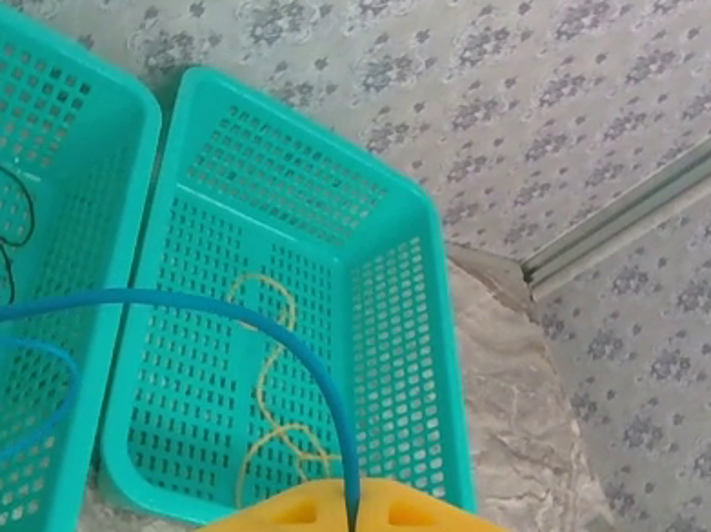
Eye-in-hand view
Operator: Which is closest to the camera between point 91,86 and point 260,167?
Robot: point 91,86
Operator: Please estimate how far point 260,167 lies from point 339,462. Use inches. Digits only.
Robot: 10.0
Operator: Along the camera's optical axis, how much farther is point 540,282 than point 699,49 (inches)? Digits only.
Robot: 11.8
Operator: Checking: how far is point 339,462 from my camera right now (inches)? Digits only.
Robot: 22.2
Operator: Does point 160,483 lie farther from the camera than point 304,409? True or false?
Robot: false
